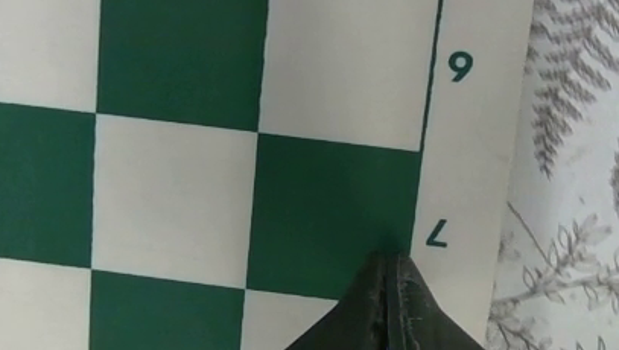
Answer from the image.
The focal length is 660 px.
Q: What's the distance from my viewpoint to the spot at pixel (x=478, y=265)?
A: The spot at pixel (x=478, y=265) sits about 14.7 centimetres away.
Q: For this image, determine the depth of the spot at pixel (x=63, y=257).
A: 16.2 centimetres from the camera.
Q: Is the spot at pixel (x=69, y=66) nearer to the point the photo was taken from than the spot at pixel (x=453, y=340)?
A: No
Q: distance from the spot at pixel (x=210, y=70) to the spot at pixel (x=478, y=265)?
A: About 7.4 centimetres.
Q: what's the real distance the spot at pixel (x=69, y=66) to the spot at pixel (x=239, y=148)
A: I'd say 4.1 centimetres.
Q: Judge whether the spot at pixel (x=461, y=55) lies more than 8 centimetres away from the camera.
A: Yes
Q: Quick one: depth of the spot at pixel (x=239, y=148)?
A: 15.1 centimetres, roughly.
